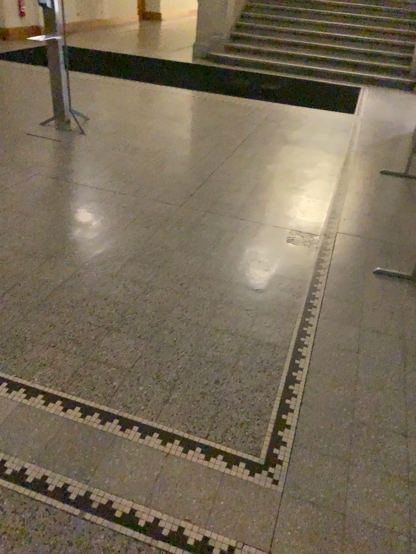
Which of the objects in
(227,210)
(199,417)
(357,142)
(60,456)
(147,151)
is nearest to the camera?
(60,456)

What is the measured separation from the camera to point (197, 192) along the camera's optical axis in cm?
351

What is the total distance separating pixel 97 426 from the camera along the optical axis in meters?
1.66

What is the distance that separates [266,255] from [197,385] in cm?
116

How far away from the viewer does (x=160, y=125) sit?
494 cm

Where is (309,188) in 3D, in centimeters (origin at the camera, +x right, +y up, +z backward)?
(84, 68, -374)

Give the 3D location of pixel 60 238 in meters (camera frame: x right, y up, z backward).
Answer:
(-0.89, 0.20, -2.78)

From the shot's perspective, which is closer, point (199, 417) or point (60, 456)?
point (60, 456)

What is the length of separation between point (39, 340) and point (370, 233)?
225 cm

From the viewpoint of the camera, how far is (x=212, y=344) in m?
2.09

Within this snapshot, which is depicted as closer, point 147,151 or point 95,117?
point 147,151

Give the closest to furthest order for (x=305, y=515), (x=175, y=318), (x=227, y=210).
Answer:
(x=305, y=515), (x=175, y=318), (x=227, y=210)

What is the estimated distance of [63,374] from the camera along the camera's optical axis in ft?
6.10

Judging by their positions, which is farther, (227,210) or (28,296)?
(227,210)

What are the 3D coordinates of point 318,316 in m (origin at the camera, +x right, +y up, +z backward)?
(0.57, -0.23, -2.33)

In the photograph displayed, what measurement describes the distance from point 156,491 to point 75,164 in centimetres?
297

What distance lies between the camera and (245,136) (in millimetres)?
4859

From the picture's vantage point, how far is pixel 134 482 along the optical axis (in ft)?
4.89

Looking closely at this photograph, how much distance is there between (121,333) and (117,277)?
1.54 ft

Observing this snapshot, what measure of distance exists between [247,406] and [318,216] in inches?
74.8

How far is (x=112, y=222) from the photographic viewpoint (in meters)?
3.00

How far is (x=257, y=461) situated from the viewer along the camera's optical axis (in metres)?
1.59

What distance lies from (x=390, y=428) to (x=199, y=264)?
4.40ft
